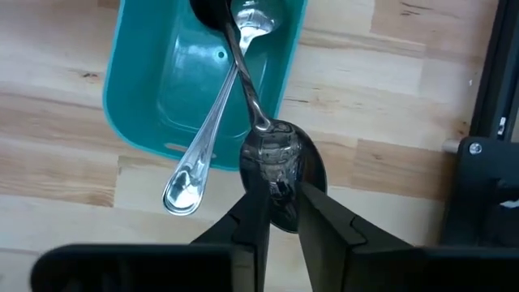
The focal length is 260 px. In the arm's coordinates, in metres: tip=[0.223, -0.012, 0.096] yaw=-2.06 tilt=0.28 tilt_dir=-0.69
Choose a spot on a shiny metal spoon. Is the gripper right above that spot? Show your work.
Shiny metal spoon: at (256, 15)
Going straight down, the gripper lands at: (281, 185)
Gap right in the image ~ -0.008 m
Gap up in the image ~ 0.103 m
Image right, in the arm's axes = (cos(yaw), sin(yaw)) = (cos(-2.06), sin(-2.06)) = (-0.470, -0.883)
Image up, in the arm's axes = (-sin(yaw), cos(yaw)) = (0.883, -0.470)
Move = gap right * image right + gap up * image up = -0.008 * (-0.470, -0.883) + 0.103 * (0.883, -0.470) = (0.095, -0.041) m
Target = tip + move = (0.223, -0.012) + (0.095, -0.041) = (0.318, -0.053) m
Length of the move = sqrt(0.095**2 + (-0.041)**2) = 0.103 m
Lined up (within 0.02 m)? 0.103 >= 0.02, so no
